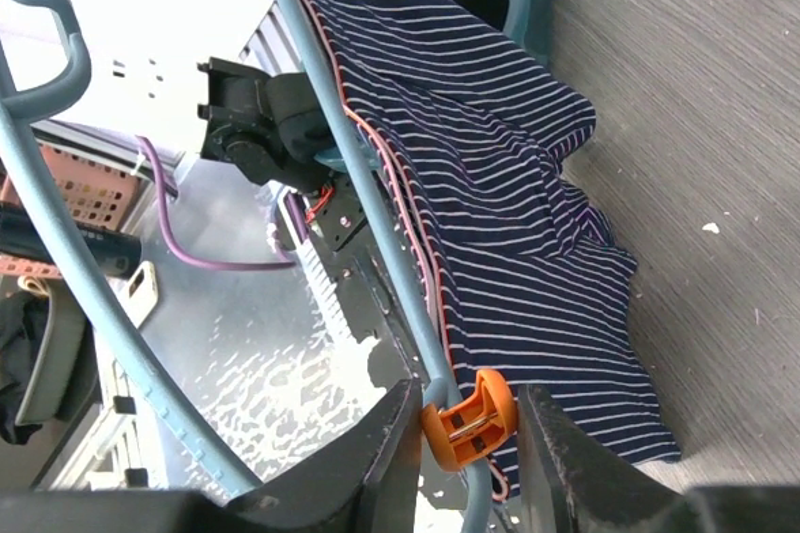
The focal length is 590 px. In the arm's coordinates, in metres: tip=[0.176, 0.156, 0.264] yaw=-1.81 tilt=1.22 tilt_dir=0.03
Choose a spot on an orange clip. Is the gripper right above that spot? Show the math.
Orange clip: pixel (461, 426)
Spot straight below the gripper: (467, 395)
Offset right in the picture ≈ 0.000 m
Offset up in the picture ≈ -0.008 m
Picture right, in the arm's axes = (cos(yaw), sin(yaw)) = (cos(-1.81), sin(-1.81)) = (-0.237, -0.972)
Picture up, in the arm's axes = (-sin(yaw), cos(yaw)) = (0.972, -0.237)
Move = offset right × picture right + offset up × picture up = 0.000 × (-0.237, -0.972) + (-0.008) × (0.972, -0.237) = (-0.008, 0.002) m
New position = tip + move = (0.176, 0.156) + (-0.008, 0.002) = (0.168, 0.158) m
Length of the move = √((-0.008)² + 0.002²) = 0.008 m
Lined up (within 0.02 m)? 0.008 < 0.02, so yes
